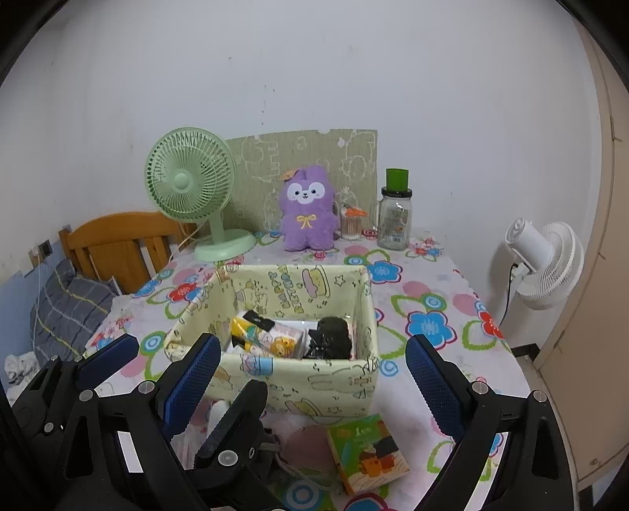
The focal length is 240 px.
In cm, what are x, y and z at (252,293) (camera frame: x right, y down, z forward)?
(-8.2, 3.3, 32.5)

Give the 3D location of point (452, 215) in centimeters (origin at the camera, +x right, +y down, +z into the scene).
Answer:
(41.7, -16.1, 62.5)

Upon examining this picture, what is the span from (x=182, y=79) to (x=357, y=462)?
90.3 cm

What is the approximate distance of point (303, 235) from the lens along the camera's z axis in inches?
21.60

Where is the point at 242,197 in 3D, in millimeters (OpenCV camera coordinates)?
(-202, -208, 663)

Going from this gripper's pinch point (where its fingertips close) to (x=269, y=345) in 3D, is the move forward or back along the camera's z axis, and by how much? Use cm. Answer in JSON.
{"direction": "forward", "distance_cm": 10.2}

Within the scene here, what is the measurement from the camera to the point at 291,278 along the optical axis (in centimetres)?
30.9

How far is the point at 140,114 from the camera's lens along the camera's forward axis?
0.522 meters

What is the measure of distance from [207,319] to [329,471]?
0.701 feet

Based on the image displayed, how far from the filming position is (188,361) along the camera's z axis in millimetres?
84

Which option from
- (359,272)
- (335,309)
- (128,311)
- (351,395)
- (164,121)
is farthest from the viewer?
(164,121)

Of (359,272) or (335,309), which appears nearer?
(359,272)

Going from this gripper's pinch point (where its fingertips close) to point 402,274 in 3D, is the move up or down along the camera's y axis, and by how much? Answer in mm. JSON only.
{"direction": "up", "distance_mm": 26}

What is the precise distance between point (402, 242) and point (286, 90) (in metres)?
0.490

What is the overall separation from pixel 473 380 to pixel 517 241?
19.23 inches

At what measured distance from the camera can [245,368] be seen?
0.179 meters

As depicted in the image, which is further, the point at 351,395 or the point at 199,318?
the point at 199,318

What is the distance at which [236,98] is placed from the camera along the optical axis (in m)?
0.516

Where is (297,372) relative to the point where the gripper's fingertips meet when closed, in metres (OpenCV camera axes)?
(-0.012, 0.043, 0.046)

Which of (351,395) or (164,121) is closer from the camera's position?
(351,395)

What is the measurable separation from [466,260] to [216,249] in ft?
2.495

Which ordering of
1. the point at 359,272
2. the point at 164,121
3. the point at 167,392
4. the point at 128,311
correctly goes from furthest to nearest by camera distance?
the point at 164,121 → the point at 128,311 → the point at 359,272 → the point at 167,392

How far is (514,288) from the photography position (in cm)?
54.4

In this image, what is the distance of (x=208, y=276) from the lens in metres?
0.490

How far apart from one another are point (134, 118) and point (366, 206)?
2.719ft

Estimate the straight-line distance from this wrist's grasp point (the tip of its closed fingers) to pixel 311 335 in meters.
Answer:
0.124

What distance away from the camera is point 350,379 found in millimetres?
175
